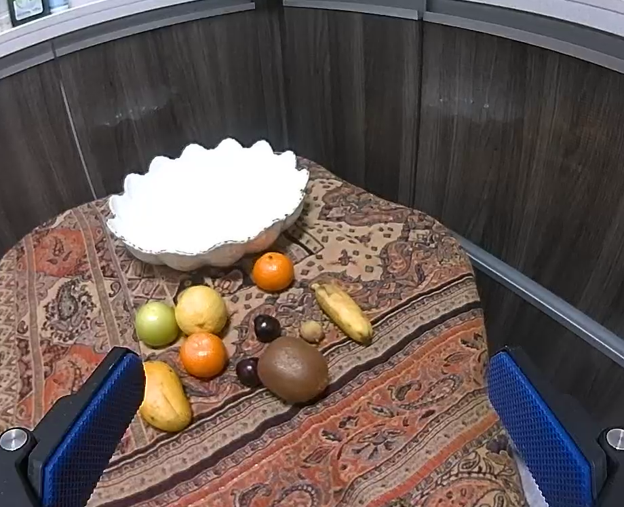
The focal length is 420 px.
Guess how far point (230, 226) is from the lens. Use cm. Roughly is fine. Just the number.
59
Camera distance of point (81, 293), in cm? Roughly is fine. Just the number.
49
Which sits in front relative to the camera, point (523, 55) or point (268, 461)?
point (268, 461)
Not the pixel distance, the real one: how far is point (523, 55) from point (245, 472), in cm? Roughly is fine. Just the number.
51
Estimate the depth separation of point (79, 193) relative to point (245, 472). Use cm. Roughly is fine. Just the number.
40
What depth would a depth sensor at the camera report for point (300, 140), in cm? Roughly is fine. Just the number.
89
